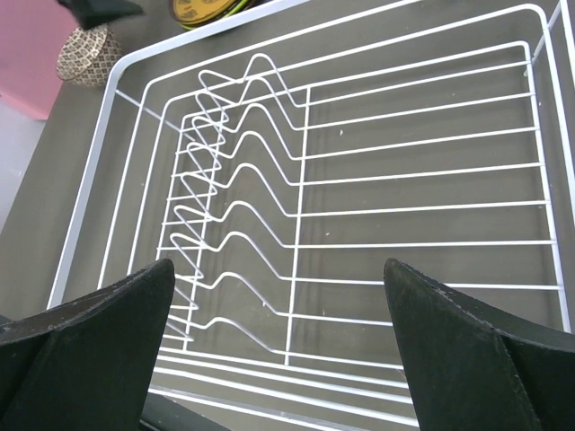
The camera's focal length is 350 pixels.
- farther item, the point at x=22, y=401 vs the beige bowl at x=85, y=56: the beige bowl at x=85, y=56
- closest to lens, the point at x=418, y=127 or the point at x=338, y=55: the point at x=418, y=127
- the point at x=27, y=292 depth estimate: 519 millimetres
